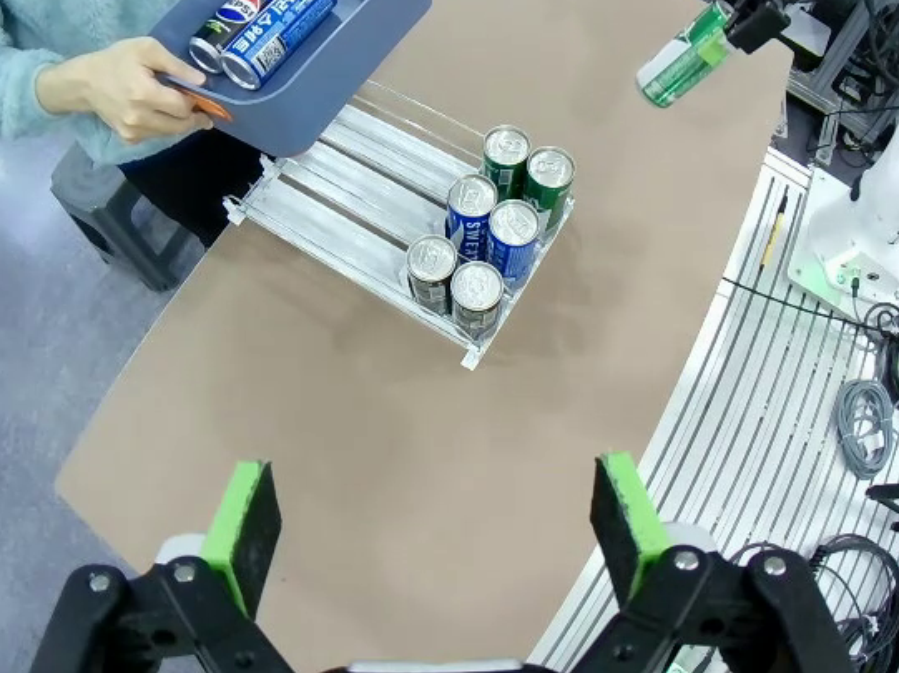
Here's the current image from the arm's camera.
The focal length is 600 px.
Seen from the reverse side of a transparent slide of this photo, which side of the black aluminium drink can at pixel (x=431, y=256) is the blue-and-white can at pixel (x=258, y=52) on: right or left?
right
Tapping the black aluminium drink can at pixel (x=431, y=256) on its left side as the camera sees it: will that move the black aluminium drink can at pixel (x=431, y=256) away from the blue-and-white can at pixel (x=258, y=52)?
yes
